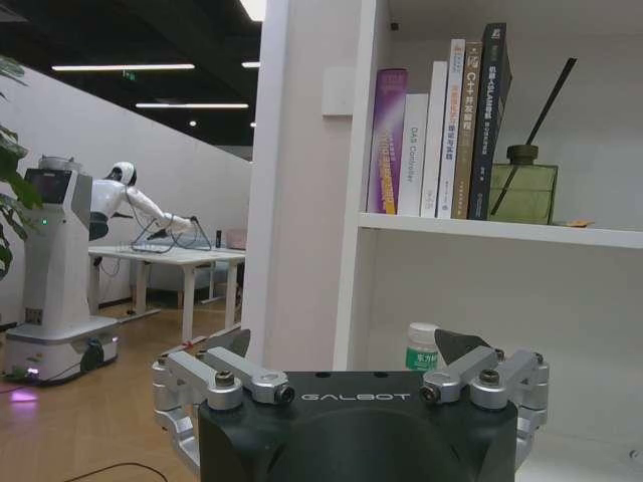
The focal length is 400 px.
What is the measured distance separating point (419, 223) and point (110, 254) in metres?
3.084

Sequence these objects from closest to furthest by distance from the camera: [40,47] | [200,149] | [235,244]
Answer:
[235,244]
[200,149]
[40,47]

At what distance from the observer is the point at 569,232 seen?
447mm

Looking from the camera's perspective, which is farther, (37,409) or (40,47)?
(40,47)

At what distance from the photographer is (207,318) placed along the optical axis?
3971 mm

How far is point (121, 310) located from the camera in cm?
391.7

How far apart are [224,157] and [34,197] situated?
161.70 inches

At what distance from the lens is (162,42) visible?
6.121 meters

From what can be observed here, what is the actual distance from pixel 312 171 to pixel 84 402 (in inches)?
82.58

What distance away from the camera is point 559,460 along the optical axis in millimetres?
593

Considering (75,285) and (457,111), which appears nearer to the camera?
(457,111)

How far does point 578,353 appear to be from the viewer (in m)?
0.662

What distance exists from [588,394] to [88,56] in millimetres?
7598

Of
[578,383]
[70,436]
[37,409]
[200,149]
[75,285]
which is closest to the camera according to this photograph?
[578,383]

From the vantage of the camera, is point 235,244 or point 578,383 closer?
point 578,383

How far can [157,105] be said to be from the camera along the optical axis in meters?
6.680

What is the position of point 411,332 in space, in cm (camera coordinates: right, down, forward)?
(11.8, 11.6, 52.0)

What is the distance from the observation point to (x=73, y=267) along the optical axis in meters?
2.340

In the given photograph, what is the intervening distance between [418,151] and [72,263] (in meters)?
2.423

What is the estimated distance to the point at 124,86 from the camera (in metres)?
6.609

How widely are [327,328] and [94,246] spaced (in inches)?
131.25

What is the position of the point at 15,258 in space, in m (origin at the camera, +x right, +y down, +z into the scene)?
(-2.353, 0.104, 3.030)

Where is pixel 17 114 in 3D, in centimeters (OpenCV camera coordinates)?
(-242.1, -103.9, 314.4)
